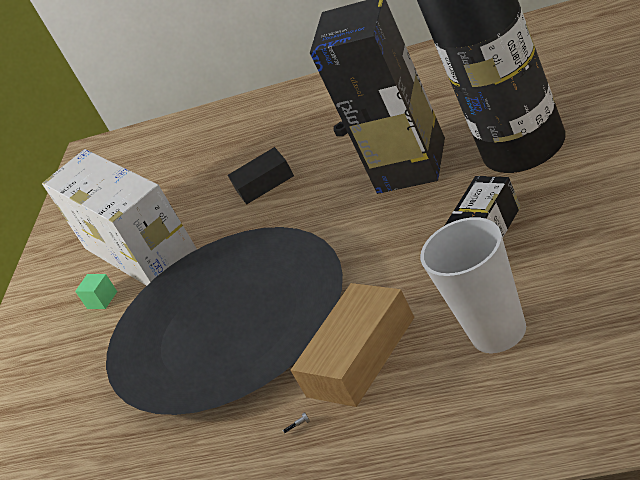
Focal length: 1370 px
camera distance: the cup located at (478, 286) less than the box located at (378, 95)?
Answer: Yes.
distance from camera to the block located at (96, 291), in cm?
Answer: 146 centimeters.
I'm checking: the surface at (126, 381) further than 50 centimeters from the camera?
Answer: Yes.
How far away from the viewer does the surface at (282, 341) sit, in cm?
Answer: 130 centimeters.
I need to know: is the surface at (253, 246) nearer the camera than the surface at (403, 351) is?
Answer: No.
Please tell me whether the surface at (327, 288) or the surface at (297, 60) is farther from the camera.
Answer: The surface at (297, 60).
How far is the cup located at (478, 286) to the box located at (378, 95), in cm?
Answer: 29 centimeters.
